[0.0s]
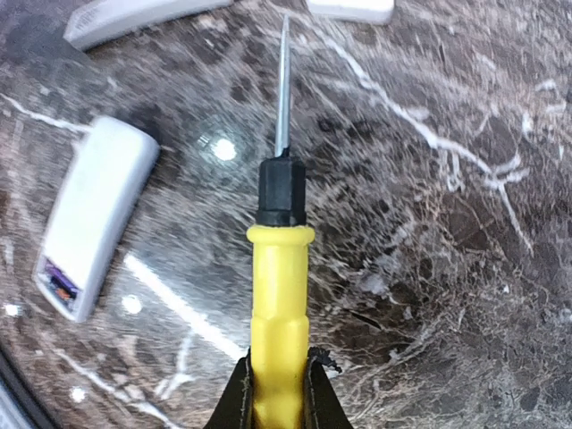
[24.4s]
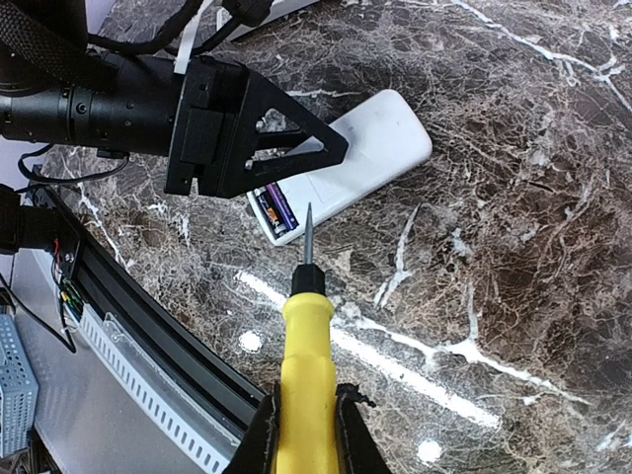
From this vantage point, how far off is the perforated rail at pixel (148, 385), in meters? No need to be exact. 0.31 meters
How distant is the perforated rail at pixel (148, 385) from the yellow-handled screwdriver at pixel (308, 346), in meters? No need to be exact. 0.29 meters
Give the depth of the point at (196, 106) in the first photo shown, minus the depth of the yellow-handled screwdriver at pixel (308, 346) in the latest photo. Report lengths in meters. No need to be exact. 0.07 meters
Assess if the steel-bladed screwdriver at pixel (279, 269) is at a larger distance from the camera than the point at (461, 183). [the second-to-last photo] No
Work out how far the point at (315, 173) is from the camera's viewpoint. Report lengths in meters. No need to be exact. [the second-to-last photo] 0.16 meters
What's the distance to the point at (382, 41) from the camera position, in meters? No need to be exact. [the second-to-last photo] 0.16 meters
